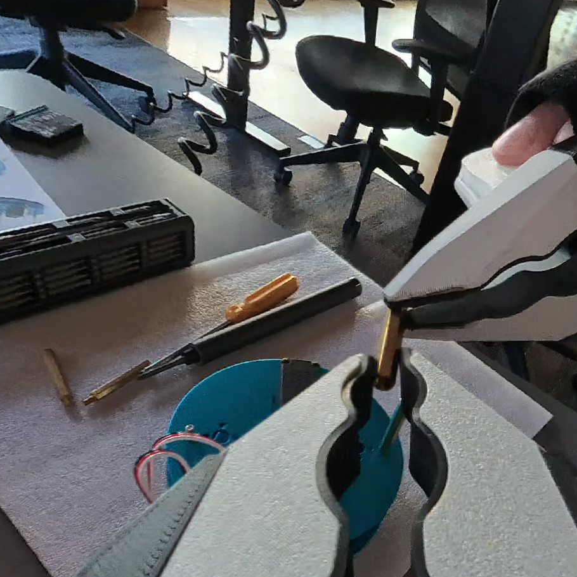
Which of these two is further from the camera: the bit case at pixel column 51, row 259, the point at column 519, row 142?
The bit case at pixel column 51, row 259 is farther.
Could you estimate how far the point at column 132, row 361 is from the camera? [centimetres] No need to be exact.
35cm, roughly.
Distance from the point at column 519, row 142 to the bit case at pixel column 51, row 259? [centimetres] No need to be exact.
The distance is about 30cm.
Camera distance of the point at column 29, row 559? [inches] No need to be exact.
Depth: 10in.
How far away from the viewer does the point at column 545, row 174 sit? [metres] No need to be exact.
0.14m from the camera.
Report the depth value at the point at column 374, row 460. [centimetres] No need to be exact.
About 25cm from the camera.
